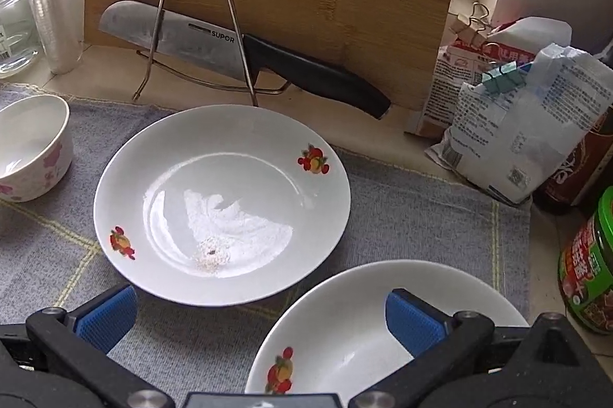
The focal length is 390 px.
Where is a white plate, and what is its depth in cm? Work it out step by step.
Location: (210, 212)
Edge pixels: (94, 205), (349, 205)
Size in the image = 349 - 94 = 255 px
Real size ~ 18.0 cm
Depth = focal length * real size / size in the image = 390 * 18.0 / 255 = 27.5 cm
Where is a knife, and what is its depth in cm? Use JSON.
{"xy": [210, 46], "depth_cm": 32.0}
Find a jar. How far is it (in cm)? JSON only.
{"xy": [0, 27], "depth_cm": 39.1}
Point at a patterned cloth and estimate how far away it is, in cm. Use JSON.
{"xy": [40, 256], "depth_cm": 26.5}
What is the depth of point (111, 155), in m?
0.328
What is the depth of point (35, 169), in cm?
26.4
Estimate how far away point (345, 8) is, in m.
0.277
